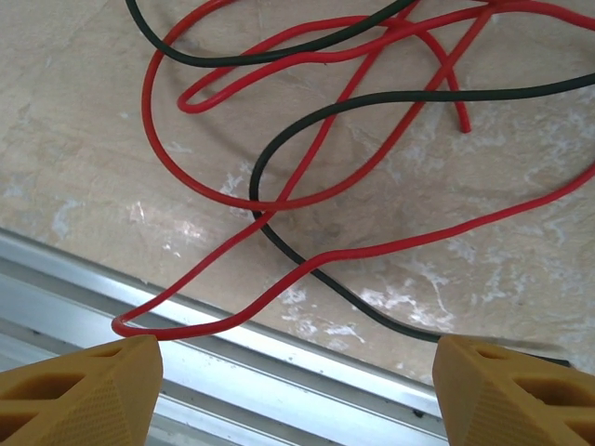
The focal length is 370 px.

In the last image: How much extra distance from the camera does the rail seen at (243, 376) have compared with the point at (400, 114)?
27 mm.
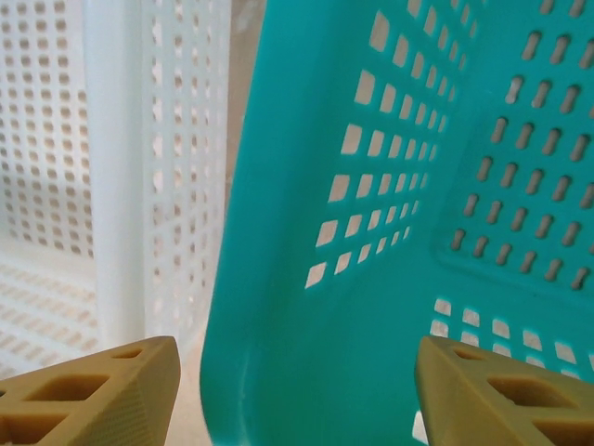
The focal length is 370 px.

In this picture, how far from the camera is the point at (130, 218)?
81 mm.
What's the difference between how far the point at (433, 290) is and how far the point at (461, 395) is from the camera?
86 mm.
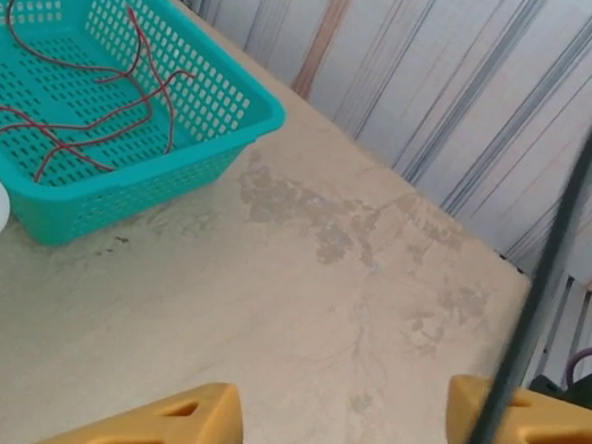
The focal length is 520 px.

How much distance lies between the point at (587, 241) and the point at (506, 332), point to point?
198 mm.
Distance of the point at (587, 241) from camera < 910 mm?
Yes.
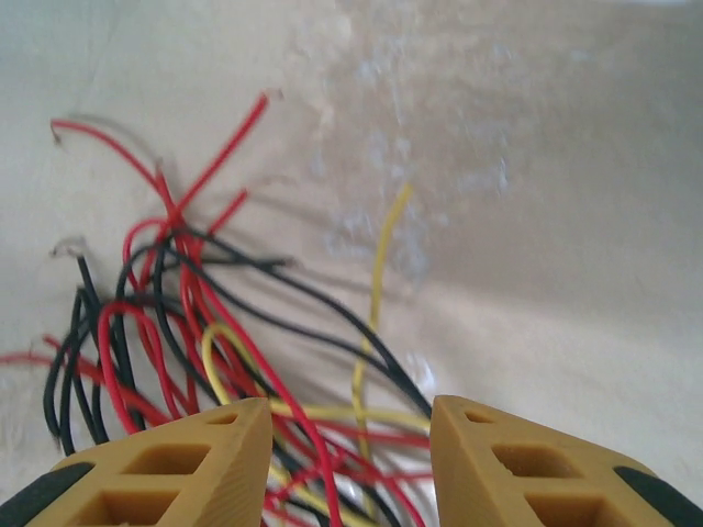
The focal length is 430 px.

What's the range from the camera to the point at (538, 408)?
152 mm.
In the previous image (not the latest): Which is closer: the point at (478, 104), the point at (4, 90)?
The point at (4, 90).
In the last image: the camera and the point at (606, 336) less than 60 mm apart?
No.
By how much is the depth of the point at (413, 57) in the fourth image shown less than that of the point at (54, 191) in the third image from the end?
72 mm.
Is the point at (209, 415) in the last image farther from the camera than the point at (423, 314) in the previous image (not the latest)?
No.
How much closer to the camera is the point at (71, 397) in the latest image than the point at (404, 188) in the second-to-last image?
478 mm.
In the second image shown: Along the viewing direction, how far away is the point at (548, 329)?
145 mm.
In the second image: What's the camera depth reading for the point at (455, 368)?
73 mm.
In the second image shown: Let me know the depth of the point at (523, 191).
140 mm.
